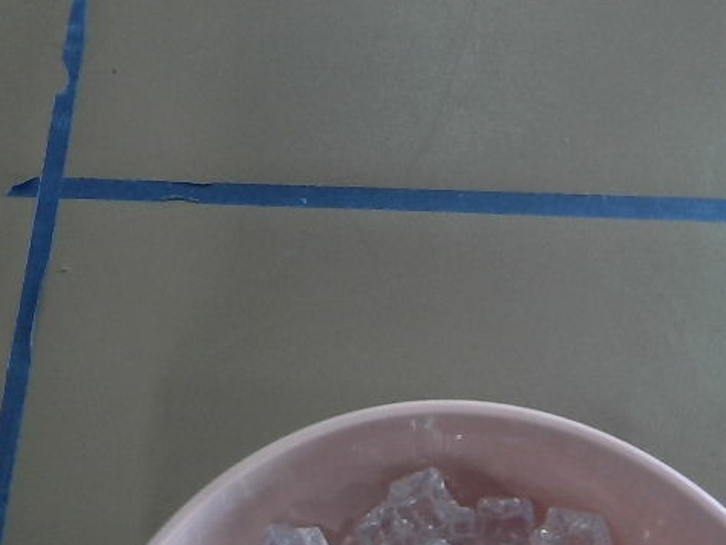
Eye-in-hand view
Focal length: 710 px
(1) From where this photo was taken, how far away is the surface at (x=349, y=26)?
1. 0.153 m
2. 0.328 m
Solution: 2. 0.328 m
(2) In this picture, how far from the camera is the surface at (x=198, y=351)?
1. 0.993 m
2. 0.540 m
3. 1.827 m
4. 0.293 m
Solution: 4. 0.293 m
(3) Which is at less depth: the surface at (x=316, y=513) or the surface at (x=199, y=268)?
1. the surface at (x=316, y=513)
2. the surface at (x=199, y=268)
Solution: 1. the surface at (x=316, y=513)
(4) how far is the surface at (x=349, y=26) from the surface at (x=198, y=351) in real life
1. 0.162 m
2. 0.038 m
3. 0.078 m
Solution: 1. 0.162 m
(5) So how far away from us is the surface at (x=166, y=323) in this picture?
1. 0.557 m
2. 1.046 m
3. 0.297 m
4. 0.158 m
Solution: 3. 0.297 m
